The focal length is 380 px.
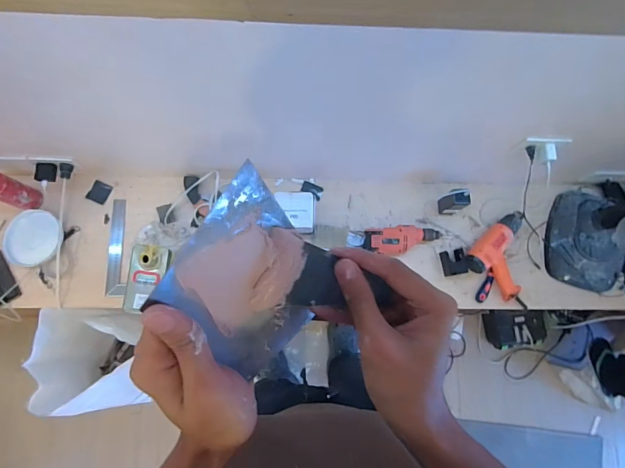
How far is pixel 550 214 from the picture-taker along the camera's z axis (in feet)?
4.14

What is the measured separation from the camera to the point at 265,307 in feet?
0.84

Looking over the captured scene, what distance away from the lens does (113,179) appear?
3.964 ft

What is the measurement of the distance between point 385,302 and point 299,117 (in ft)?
3.24

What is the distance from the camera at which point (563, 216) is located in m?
1.23

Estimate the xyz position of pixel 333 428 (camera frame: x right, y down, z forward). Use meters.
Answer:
(0.023, 0.210, 0.407)

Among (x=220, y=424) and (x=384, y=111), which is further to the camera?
(x=384, y=111)

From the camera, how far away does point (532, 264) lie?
1.22 m

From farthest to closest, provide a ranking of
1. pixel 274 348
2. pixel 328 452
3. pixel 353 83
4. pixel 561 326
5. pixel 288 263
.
pixel 561 326 > pixel 353 83 > pixel 328 452 > pixel 274 348 > pixel 288 263

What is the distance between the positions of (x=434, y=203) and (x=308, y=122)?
1.588ft

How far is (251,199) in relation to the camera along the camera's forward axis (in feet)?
0.74

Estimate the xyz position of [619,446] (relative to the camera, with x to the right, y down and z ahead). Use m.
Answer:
(1.556, 1.078, 1.917)

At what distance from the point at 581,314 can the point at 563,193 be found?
2.645 feet

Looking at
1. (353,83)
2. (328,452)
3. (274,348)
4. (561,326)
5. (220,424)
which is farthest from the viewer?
(561,326)

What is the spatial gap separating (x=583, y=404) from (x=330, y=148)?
187.2cm

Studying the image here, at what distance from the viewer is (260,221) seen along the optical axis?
0.779ft

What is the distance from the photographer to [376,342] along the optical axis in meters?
0.24

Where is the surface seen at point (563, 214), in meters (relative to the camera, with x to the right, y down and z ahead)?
(0.814, -0.064, 1.230)

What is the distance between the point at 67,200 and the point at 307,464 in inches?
45.72

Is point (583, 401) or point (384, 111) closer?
point (384, 111)

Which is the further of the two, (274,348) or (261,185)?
(274,348)

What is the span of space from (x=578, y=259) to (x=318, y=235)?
83.1 cm

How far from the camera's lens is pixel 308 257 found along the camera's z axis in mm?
263
